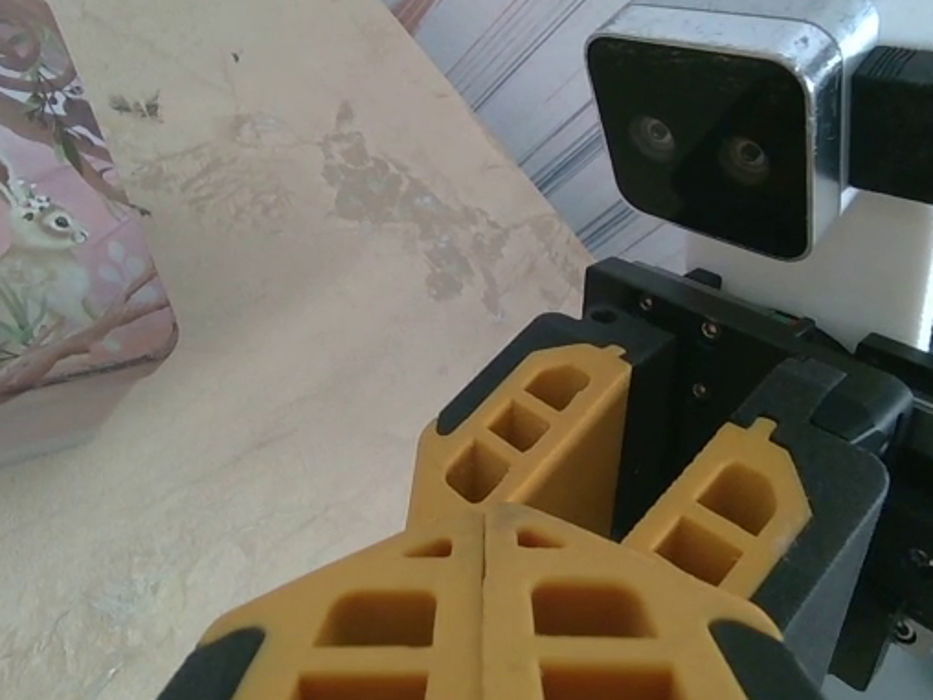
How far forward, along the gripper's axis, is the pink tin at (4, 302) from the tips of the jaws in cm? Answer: 12.9
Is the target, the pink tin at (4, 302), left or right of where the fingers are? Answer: left
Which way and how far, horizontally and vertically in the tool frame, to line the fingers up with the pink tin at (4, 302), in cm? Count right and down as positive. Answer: [-15.1, 3.5]
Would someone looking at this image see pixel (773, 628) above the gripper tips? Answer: no
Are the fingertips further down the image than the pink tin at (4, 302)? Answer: yes
